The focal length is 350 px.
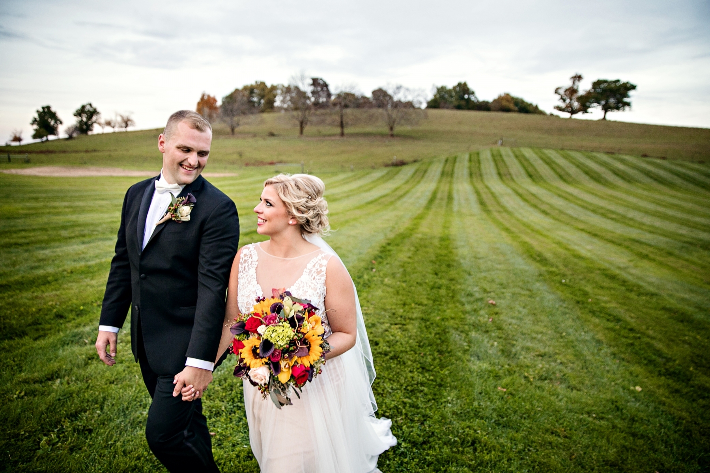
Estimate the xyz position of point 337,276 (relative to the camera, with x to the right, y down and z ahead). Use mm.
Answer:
(-139, 314, 2742)

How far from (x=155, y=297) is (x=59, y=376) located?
9.80ft

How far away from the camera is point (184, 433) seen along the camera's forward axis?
2.55m

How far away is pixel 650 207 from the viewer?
19891mm

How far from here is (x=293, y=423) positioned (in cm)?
262

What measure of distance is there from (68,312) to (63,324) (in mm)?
395

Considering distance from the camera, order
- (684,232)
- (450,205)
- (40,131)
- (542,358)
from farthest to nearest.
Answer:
(40,131) → (450,205) → (684,232) → (542,358)

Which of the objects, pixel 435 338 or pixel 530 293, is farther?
pixel 530 293

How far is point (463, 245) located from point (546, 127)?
61.5m

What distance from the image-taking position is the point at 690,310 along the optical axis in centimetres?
746

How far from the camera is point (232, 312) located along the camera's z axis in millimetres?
2832

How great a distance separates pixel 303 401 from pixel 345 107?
66.4 m

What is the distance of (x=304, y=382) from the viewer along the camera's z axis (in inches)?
86.9

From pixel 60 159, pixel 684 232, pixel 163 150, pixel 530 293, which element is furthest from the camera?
pixel 60 159

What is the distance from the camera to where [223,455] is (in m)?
3.50

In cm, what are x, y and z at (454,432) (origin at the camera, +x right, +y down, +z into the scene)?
(113, 221, 398)

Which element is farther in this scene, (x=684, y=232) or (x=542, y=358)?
(x=684, y=232)

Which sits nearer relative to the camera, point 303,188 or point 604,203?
point 303,188

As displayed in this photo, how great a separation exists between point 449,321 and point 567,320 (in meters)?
2.35

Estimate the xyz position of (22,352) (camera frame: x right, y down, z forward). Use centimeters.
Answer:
(-432, 151, 458)

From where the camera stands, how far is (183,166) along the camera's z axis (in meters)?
2.54

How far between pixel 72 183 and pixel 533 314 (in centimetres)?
2282

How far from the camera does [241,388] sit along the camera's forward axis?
14.7 feet
